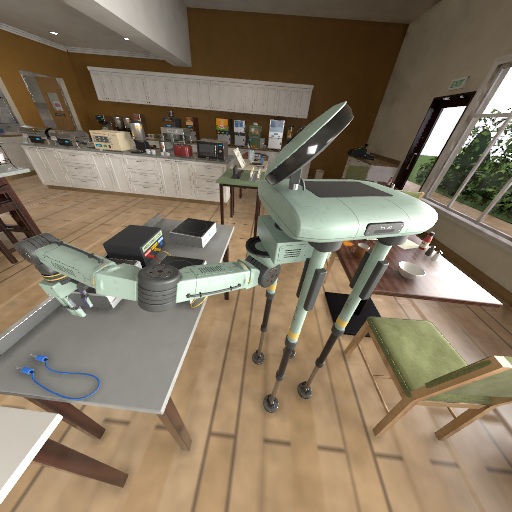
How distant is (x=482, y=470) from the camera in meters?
1.051

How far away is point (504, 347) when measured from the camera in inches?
66.85

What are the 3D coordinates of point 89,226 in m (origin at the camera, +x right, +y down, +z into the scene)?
(-2.563, -0.454, 2.898)

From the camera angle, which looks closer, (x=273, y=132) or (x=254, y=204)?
(x=254, y=204)

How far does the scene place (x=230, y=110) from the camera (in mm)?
5314

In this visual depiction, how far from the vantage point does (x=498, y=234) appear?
2367mm

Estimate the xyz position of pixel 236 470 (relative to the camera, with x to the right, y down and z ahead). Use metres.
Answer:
(-0.102, 1.123, 0.985)

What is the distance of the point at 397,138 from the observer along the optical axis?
4.397 meters

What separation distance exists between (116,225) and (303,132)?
3.459 metres

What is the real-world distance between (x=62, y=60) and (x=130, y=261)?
814.0 centimetres

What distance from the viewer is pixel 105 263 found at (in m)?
0.456

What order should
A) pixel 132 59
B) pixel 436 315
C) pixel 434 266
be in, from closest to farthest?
pixel 434 266 < pixel 436 315 < pixel 132 59

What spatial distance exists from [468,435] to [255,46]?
7.535m

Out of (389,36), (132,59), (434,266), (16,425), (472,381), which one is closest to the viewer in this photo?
(16,425)

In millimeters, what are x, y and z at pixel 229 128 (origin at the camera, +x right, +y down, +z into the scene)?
(-756, -3638, 5372)

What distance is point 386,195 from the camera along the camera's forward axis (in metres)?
0.571

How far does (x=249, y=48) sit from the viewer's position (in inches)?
190.32

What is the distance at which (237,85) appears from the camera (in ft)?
16.375

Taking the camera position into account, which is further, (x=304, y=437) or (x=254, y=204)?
(x=254, y=204)

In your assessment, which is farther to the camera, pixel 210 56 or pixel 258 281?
pixel 210 56

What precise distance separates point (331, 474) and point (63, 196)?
5605 millimetres

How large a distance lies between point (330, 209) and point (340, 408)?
4.622 feet

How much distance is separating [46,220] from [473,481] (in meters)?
5.172
